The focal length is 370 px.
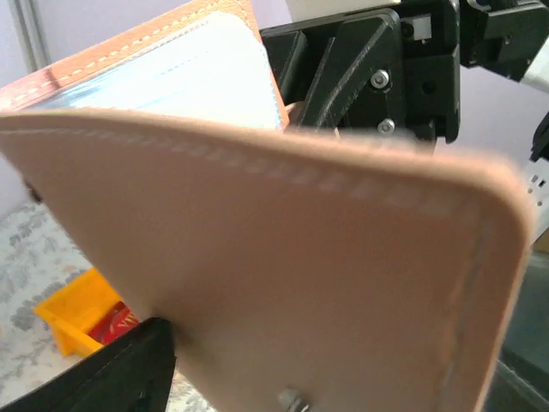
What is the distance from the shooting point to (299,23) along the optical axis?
172mm

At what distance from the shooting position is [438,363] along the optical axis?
0.054 metres

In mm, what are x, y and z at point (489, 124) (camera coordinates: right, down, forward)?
(403, -154, 667)

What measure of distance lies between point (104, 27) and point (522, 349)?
91.3 centimetres

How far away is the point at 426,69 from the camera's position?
0.155m

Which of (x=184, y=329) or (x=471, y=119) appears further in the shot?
(x=471, y=119)

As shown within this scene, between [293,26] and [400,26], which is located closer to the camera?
[400,26]

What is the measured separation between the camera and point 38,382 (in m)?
0.490

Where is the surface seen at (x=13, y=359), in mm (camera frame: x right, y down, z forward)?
(-346, 203, 512)

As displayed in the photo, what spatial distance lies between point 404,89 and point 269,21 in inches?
21.40

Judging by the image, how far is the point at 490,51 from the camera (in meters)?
0.223

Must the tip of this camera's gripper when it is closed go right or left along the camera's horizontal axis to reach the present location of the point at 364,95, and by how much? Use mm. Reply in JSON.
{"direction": "right", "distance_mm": 28}

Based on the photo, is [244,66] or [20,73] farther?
[20,73]

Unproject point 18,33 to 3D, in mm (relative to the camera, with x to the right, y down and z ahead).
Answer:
(-451, -305, 679)

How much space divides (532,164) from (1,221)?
868 mm

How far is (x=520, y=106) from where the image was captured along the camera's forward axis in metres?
0.639

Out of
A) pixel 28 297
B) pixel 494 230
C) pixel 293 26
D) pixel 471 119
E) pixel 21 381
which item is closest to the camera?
pixel 494 230

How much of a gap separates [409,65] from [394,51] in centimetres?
2.0

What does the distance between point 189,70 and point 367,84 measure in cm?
7.9

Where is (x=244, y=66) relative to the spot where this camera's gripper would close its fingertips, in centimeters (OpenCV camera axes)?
(-1.6, -7.3, 1.0)

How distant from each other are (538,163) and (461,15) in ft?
0.901

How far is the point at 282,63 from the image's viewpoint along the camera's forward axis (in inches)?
5.97

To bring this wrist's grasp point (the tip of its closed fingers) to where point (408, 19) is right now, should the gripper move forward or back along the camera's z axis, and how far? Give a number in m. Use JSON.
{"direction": "forward", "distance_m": 0.054}

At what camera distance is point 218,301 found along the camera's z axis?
2.98 inches

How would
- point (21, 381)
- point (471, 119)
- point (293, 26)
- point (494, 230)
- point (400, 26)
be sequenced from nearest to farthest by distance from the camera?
point (494, 230)
point (400, 26)
point (293, 26)
point (21, 381)
point (471, 119)

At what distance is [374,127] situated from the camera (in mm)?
155

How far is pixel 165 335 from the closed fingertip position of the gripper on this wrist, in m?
0.036
